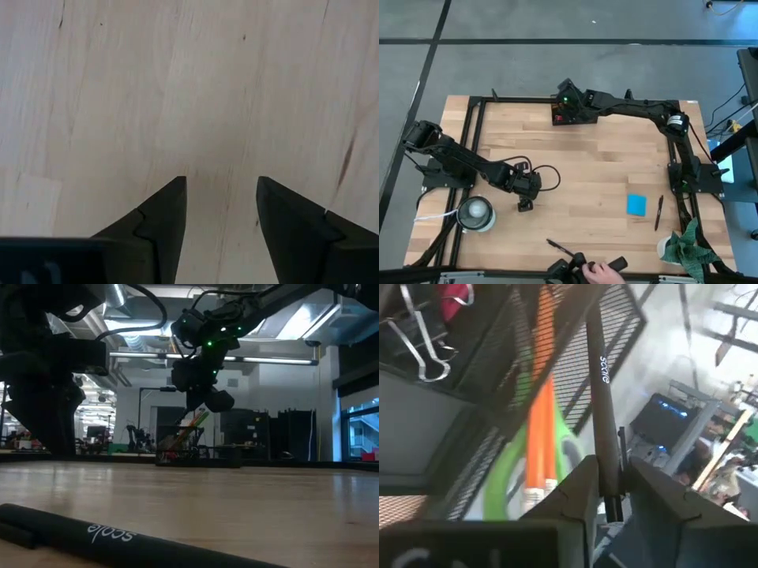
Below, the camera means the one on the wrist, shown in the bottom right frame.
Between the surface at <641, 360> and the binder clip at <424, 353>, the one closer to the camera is the binder clip at <424, 353>.
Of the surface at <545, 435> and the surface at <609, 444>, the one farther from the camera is the surface at <545, 435>.
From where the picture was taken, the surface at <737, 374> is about 129.6 in away.
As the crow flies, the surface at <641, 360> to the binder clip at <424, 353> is 85.4 in.
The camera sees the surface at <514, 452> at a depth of 4.8 in.
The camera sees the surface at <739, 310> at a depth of 107.7 in.
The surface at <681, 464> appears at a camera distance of 100.3 in.
